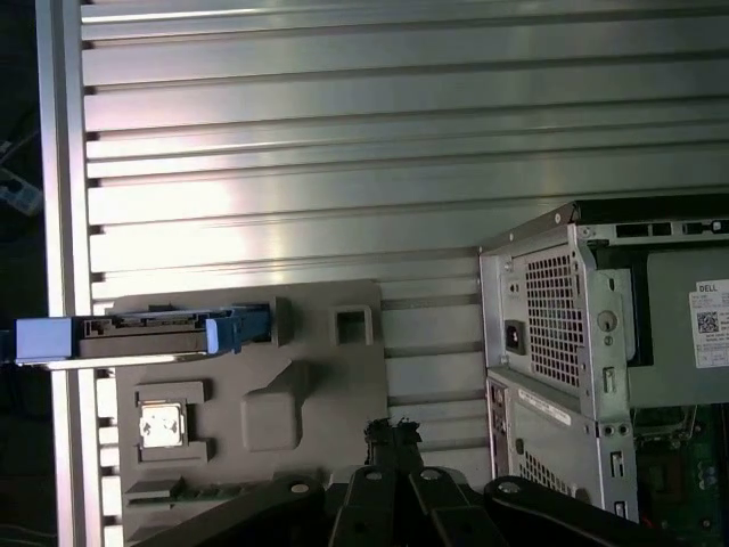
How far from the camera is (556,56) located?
1.269 ft

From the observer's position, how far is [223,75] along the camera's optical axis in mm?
379

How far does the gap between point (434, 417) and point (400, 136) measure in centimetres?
23.6

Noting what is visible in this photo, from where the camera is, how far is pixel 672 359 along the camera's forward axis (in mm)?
218

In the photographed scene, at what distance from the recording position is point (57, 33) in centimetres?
37.9

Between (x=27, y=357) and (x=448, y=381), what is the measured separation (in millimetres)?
283

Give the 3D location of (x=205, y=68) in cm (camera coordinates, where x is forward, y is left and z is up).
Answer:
(37.9, 13.5, 17.8)

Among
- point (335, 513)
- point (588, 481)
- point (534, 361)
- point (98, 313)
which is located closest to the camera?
point (335, 513)

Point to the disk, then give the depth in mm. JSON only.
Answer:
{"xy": [149, 331], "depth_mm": 217}

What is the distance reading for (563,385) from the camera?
0.847 feet

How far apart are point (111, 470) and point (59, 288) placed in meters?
0.15

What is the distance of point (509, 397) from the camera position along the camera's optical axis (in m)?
0.31

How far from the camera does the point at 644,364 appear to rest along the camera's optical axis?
20.6 centimetres

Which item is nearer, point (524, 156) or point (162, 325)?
point (162, 325)

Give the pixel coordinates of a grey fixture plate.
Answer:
(309, 377)

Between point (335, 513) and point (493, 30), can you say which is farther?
point (493, 30)

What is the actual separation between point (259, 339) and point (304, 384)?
55 millimetres

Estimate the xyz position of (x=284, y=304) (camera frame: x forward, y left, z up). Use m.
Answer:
(0.352, 0.062, -0.020)

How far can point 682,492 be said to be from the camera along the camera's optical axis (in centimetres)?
35.4
